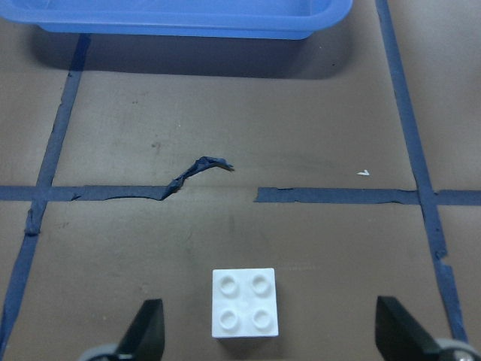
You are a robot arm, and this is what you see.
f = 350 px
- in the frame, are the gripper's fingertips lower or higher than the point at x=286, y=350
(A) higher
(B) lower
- A
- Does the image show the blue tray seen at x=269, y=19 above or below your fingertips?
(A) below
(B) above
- B
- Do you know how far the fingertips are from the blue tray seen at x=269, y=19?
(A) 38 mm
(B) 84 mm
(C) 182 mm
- C
